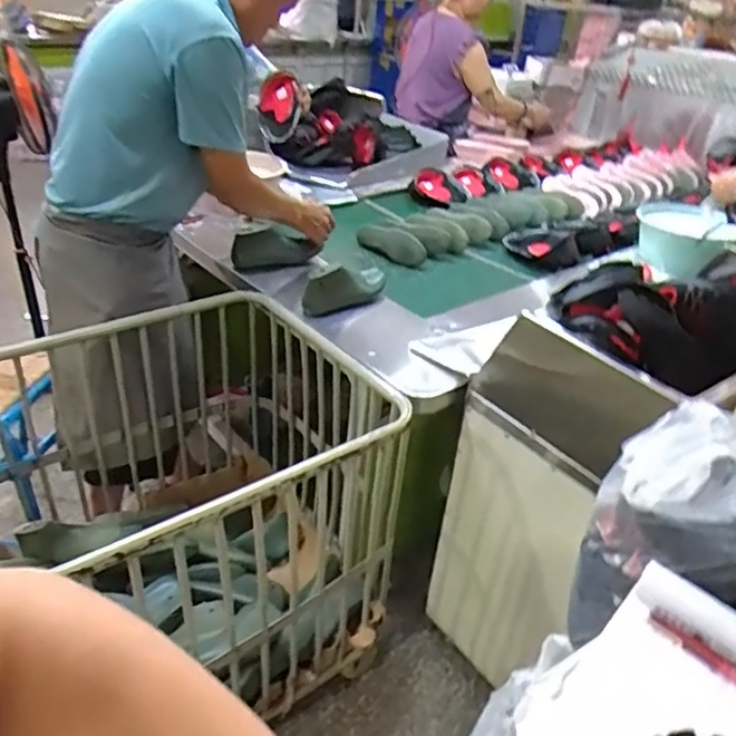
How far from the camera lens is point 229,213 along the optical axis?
1.852 m

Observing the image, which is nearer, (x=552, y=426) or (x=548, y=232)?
(x=552, y=426)

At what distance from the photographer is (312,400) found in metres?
1.498

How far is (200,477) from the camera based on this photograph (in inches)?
66.99

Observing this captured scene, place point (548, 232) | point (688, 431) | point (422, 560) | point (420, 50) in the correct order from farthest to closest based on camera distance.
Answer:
point (420, 50)
point (548, 232)
point (422, 560)
point (688, 431)

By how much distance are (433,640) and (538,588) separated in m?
0.471

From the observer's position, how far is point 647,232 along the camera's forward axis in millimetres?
1842

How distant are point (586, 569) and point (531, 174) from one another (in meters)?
1.876

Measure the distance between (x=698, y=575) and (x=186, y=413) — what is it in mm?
1243

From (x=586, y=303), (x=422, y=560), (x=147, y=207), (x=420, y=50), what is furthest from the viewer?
(x=420, y=50)

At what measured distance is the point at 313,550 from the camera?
1.536m

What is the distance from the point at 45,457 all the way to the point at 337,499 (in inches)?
26.72

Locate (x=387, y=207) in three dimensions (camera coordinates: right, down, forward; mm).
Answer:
(69, -565, 2266)

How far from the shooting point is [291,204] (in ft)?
4.859

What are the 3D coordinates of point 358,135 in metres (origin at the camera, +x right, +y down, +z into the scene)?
(-0.035, -0.853, 2.353)

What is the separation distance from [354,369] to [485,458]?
1.001 feet

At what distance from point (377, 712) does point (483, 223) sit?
1.373 meters

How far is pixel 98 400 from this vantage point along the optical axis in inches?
59.72

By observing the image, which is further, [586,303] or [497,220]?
[497,220]

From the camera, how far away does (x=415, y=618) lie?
5.276 feet

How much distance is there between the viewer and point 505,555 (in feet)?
4.197

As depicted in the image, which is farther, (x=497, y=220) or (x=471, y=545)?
(x=497, y=220)

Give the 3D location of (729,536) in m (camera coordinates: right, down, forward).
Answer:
(0.358, 0.167, 0.635)
